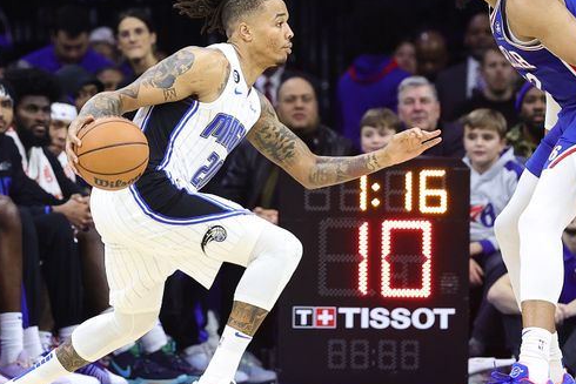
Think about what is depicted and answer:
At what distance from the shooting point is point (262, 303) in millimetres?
10211

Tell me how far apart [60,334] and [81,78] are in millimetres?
2942

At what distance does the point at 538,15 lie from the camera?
1039 centimetres

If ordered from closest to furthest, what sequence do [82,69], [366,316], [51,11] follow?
[366,316] < [82,69] < [51,11]

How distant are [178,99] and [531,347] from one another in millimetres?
1784

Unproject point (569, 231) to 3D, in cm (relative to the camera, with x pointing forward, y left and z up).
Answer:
(1525, -171, -24)

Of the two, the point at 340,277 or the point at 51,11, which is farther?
the point at 51,11

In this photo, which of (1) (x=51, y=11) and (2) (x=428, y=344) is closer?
(2) (x=428, y=344)

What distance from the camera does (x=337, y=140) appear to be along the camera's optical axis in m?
16.5

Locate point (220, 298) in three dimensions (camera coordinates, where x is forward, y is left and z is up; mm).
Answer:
(16719, 449, -711)

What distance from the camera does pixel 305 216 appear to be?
14225 mm

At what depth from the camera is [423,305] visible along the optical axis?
46.6 feet

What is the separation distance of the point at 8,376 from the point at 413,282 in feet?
7.90

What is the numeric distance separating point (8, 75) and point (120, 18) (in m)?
1.36

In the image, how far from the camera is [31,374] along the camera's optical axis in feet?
34.1

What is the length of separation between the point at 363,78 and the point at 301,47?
2616 mm

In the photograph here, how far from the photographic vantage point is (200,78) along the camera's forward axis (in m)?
10.3

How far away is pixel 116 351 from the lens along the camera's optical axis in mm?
15608

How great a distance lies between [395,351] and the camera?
46.8 feet

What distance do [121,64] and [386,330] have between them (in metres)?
5.54

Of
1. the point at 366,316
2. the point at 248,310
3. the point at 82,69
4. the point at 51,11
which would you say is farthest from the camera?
the point at 51,11

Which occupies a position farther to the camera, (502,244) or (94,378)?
(94,378)

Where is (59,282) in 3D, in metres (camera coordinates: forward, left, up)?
(15.20, 1.38, -0.55)
